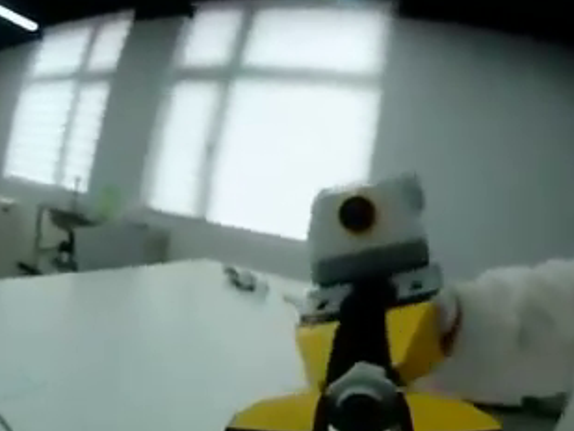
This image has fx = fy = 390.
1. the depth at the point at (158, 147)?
9.2 feet
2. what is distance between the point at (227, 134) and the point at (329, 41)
3.1 feet
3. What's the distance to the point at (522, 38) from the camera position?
6.8 feet
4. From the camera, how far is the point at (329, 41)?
8.1 feet
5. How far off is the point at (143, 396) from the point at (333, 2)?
8.7 feet
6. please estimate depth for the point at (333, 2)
8.1 feet
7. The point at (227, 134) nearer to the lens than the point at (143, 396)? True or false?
false
